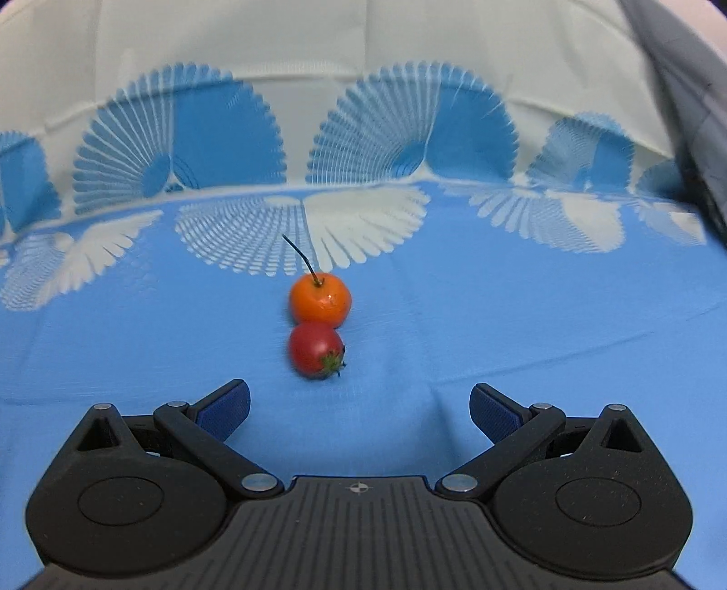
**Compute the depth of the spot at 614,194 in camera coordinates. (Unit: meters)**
The camera is 0.420 meters from the spot at 614,194.

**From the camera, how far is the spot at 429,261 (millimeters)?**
It's roughly 269 millimeters from the lens.

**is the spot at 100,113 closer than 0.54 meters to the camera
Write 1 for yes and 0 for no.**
1

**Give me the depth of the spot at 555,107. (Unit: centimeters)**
Estimated at 35.2 centimeters.

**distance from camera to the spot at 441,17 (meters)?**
Looks like 0.282 meters.

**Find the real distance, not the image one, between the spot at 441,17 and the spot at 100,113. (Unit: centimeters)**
Roughly 40.6 centimeters.

